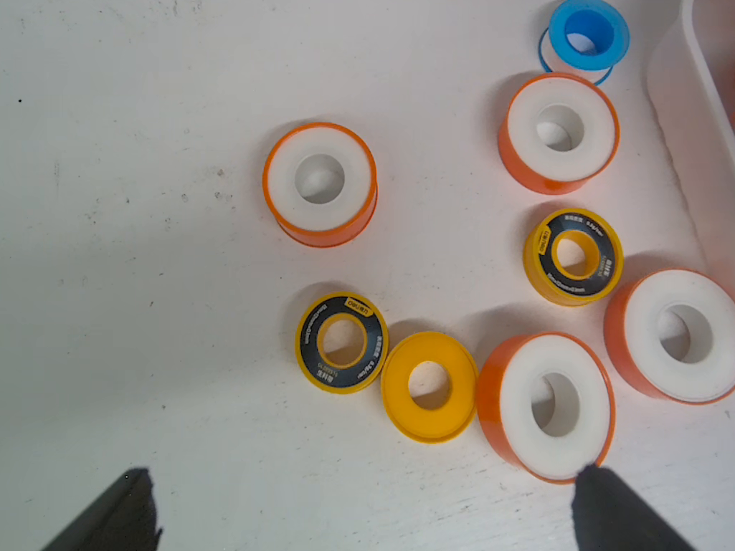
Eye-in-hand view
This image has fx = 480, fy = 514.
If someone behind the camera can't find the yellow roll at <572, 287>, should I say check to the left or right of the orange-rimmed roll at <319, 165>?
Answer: right
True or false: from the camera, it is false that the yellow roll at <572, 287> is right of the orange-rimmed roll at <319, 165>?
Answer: false
